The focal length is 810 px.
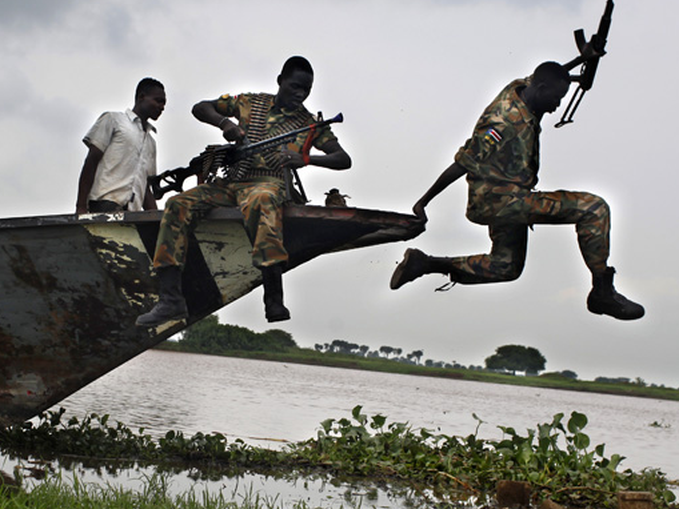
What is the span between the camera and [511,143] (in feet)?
14.0

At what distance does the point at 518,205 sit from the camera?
4.23m

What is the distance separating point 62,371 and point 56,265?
3.18 feet

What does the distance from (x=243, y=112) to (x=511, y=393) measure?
36.3m

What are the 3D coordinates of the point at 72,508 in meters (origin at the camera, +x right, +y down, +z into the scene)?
(-1.29, 1.23, 3.77)

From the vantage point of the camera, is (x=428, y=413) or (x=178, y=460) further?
(x=428, y=413)

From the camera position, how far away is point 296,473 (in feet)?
21.9

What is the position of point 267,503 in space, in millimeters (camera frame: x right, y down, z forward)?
(-406, 1398, 4462)

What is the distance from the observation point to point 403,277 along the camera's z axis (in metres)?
4.54

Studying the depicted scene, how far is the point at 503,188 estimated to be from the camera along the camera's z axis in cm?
423

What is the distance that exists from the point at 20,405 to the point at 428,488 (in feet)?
11.3

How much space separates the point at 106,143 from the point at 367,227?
86.3 inches

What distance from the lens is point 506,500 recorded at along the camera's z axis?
6.12m

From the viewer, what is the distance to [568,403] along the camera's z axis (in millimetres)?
29860

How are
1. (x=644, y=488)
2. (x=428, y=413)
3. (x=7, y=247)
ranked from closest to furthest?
(x=7, y=247)
(x=644, y=488)
(x=428, y=413)

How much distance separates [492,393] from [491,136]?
33.4 meters

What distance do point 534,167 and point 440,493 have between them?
3036mm

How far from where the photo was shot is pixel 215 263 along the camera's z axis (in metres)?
5.53

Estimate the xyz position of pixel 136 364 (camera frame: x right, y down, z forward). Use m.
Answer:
(-7.35, 3.98, 28.58)

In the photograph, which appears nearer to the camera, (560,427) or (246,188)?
(246,188)

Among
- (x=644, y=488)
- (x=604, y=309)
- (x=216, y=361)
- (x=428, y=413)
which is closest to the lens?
(x=604, y=309)

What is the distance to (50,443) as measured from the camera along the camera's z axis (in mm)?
6742

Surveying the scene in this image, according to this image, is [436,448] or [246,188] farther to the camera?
[436,448]
